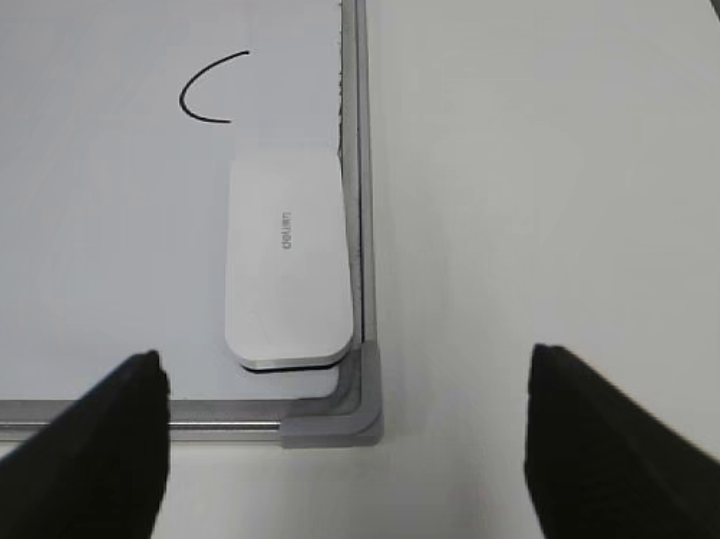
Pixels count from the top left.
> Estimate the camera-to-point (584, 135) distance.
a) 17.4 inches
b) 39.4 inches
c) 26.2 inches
a
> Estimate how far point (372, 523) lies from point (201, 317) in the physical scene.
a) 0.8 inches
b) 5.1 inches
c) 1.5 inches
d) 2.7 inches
b
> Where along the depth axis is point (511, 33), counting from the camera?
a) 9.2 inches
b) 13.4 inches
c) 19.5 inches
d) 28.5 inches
c
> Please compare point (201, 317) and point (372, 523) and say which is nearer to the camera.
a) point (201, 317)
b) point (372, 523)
b
